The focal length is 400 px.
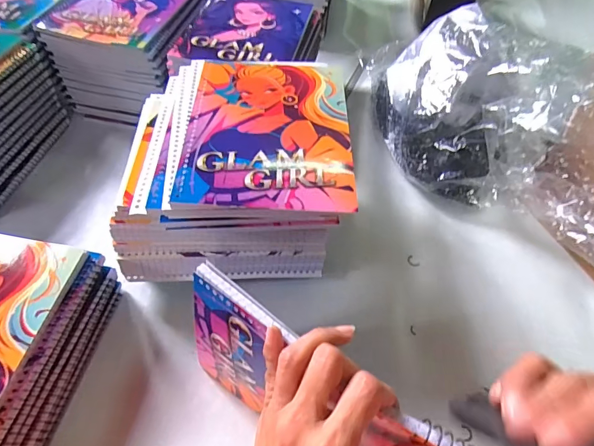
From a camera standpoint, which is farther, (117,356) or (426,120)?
(426,120)

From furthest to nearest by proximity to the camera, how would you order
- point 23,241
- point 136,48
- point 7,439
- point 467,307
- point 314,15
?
point 314,15, point 136,48, point 467,307, point 23,241, point 7,439

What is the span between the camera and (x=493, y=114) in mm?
422

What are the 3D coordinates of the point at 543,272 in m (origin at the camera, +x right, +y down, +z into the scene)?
(0.281, 0.056, 0.455)

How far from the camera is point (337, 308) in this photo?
40.7 cm

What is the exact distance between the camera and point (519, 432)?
0.182m

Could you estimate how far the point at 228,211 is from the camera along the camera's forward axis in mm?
310

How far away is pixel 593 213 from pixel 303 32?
402 millimetres

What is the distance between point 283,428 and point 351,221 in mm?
295

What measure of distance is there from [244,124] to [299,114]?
5.4 cm

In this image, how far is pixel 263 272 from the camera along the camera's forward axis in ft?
1.319

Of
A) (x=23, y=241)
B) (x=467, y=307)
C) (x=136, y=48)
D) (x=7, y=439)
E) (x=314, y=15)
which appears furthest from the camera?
(x=314, y=15)

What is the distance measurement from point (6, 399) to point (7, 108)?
13.40 inches

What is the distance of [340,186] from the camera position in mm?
327

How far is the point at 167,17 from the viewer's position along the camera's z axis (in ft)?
1.725

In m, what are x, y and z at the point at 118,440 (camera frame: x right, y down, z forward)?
(-0.149, 0.182, 0.331)

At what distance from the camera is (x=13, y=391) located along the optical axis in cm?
28.4

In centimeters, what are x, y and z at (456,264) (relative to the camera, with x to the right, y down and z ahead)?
(18.4, 4.7, 45.9)

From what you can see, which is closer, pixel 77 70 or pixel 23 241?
pixel 23 241

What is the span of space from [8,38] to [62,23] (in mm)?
64

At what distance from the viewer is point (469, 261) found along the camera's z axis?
46.1cm

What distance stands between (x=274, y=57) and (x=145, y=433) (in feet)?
1.409

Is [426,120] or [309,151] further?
[426,120]
